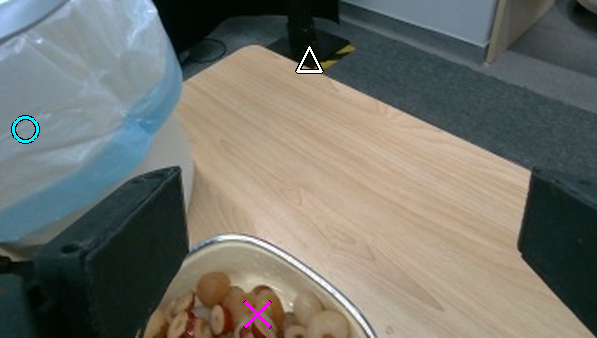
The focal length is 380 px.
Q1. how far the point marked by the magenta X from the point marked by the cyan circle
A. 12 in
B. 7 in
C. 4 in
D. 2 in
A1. B

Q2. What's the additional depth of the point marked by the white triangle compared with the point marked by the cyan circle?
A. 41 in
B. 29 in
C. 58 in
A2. C

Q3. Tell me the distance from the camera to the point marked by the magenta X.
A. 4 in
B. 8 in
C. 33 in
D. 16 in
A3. B

